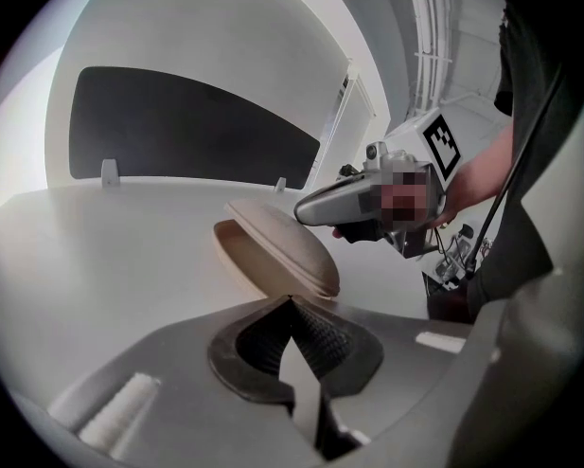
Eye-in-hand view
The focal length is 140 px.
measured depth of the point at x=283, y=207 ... 40cm
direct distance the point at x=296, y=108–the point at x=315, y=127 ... 21cm
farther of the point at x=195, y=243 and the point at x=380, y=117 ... the point at x=380, y=117
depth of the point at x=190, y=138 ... 26cm
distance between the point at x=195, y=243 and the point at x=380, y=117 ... 208cm
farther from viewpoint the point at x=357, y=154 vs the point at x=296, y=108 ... the point at x=357, y=154
